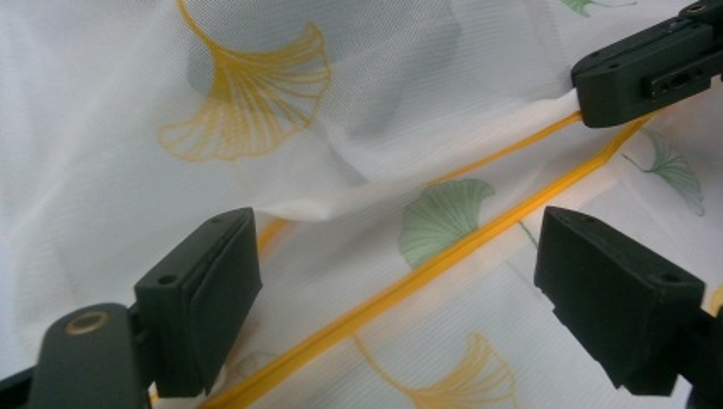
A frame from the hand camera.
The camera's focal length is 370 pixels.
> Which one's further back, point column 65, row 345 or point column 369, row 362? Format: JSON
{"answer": "point column 369, row 362"}
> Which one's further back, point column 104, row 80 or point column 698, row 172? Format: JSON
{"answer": "point column 698, row 172"}
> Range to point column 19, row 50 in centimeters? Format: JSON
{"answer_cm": 14.3}
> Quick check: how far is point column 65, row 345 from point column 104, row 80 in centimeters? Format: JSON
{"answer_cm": 12.9}
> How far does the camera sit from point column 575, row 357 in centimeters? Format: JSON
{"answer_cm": 13.7}
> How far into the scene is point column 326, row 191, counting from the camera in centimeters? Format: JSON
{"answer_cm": 14.4}
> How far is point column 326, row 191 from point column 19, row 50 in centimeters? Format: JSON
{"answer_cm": 13.1}
